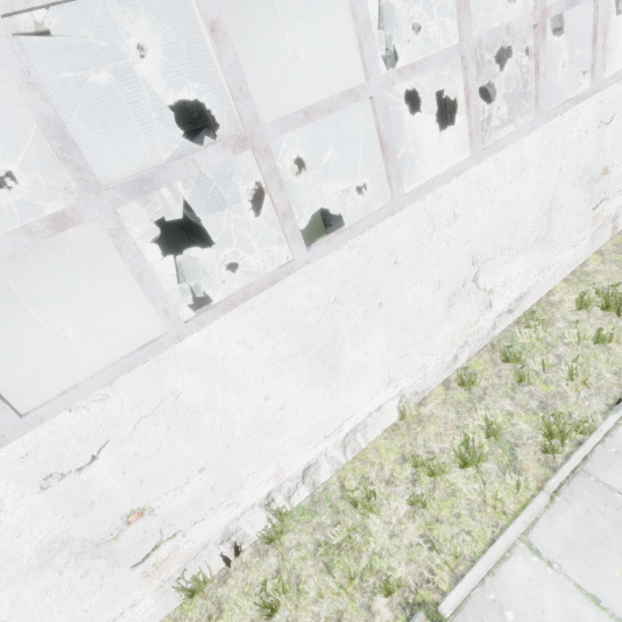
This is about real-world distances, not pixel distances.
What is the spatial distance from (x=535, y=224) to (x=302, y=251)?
3907mm

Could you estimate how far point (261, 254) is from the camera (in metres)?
11.3

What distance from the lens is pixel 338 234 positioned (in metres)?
3.71

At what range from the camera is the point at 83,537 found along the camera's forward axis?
329 centimetres

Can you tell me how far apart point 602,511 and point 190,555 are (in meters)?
4.06

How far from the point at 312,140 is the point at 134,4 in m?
5.51

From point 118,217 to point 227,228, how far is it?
732 centimetres

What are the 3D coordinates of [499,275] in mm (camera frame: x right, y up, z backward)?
(2684, 524, -5352)

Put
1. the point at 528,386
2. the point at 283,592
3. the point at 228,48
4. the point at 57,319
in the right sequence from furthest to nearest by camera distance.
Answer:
the point at 57,319 → the point at 528,386 → the point at 283,592 → the point at 228,48

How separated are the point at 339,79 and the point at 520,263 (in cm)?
2132

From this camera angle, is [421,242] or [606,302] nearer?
[421,242]

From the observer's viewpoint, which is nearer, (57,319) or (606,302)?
(606,302)

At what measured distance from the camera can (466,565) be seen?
12.0 ft

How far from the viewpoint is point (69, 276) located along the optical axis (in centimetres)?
823

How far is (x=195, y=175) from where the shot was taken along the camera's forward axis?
9639mm

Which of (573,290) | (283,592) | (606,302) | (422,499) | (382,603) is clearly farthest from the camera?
(573,290)

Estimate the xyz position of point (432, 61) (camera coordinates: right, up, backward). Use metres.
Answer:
(1.21, 2.50, -3.61)

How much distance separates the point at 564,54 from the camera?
41.5 feet

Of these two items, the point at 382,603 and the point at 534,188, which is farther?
the point at 534,188

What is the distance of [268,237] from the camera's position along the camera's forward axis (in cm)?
1044

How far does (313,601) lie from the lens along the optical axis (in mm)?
3793

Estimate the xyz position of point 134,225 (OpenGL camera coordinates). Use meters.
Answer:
(-8.56, 4.19, -17.70)

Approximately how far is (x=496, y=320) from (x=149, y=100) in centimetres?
1536
